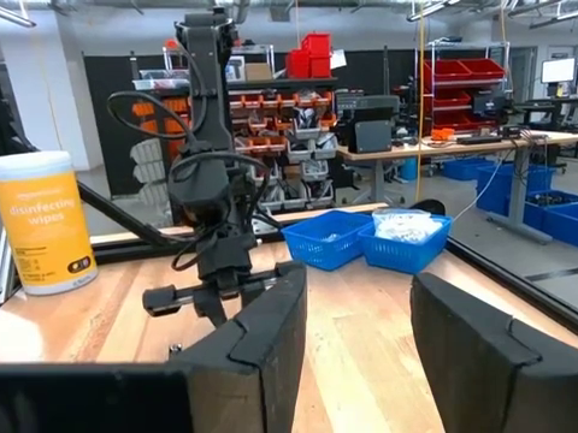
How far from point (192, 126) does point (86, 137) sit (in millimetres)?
5292

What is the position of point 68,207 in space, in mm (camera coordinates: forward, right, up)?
(628, -341, 14)

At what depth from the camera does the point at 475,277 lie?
1.834ft

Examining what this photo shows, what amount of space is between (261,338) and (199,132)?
0.484 m

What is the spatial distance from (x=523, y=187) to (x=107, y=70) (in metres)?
4.310

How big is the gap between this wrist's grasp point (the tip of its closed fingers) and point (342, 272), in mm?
523

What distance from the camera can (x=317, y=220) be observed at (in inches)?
29.00

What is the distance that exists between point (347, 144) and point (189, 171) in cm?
219.9

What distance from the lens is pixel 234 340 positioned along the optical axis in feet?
0.217

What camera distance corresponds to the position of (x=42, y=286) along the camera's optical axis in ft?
2.052

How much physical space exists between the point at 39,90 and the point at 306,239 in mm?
5553

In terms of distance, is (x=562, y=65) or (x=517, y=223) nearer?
(x=517, y=223)

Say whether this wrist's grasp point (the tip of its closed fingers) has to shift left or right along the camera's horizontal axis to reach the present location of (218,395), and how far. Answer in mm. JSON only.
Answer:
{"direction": "left", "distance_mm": 27}

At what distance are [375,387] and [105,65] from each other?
490.5 cm

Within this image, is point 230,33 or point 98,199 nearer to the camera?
point 230,33

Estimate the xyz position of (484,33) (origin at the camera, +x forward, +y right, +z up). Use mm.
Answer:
(5098, 2665, 2503)

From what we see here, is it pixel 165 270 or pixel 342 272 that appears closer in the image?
pixel 342 272

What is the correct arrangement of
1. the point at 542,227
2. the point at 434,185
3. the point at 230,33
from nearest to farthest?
1. the point at 230,33
2. the point at 542,227
3. the point at 434,185

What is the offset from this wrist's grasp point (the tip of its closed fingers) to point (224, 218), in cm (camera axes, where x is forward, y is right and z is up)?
(33.5, -9.0, 1.7)

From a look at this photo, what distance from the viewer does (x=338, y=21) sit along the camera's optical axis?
5.031 m

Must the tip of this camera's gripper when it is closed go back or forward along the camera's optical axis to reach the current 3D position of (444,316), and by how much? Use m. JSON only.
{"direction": "back", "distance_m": 0.030}

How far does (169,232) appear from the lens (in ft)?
2.719

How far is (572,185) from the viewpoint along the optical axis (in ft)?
12.775

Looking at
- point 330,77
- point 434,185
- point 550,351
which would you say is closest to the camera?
point 550,351

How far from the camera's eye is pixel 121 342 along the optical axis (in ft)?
1.598

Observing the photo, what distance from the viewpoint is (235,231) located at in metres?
0.445

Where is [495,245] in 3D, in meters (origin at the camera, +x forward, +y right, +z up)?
(2.686, 1.485, -0.213)
